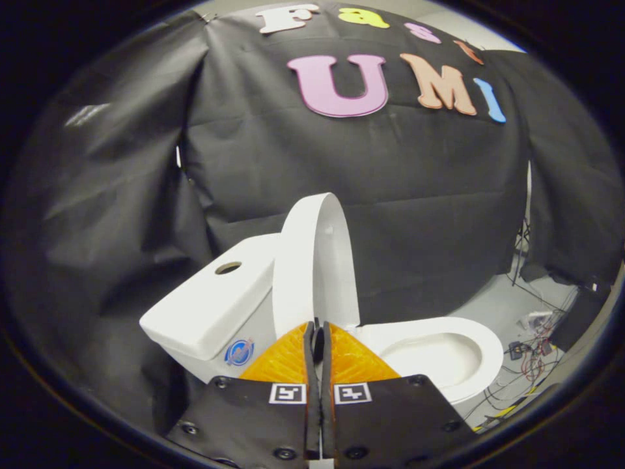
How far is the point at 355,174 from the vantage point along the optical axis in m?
0.603

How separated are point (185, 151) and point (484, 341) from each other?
989mm

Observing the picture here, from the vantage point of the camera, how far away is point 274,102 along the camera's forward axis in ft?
1.730

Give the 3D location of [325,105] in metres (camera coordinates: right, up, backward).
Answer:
(0.034, 0.447, -0.534)

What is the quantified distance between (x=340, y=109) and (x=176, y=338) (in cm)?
70.5

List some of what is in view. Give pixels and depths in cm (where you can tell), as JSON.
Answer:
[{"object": "seat", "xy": [455, 355], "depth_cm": 35.1}, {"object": "grey floor", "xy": [500, 303], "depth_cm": 73.2}, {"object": "toilet lid", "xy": [312, 264]}, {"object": "tank", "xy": [214, 303], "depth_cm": 20.6}]

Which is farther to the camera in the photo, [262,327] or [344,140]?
[344,140]

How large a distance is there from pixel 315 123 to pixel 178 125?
0.406 m

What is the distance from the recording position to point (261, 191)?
60.1 cm

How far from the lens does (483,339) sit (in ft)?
0.996

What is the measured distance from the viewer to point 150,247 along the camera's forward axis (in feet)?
1.144

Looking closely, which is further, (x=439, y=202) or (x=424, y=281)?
(x=424, y=281)

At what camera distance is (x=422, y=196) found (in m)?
0.628

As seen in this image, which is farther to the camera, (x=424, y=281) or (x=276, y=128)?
(x=424, y=281)

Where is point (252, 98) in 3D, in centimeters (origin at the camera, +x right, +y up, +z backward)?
(-19.2, 48.6, -51.7)

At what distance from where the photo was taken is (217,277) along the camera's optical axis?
27.6 centimetres

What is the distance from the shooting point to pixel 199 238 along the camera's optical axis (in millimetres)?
498

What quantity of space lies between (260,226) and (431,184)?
0.575 meters
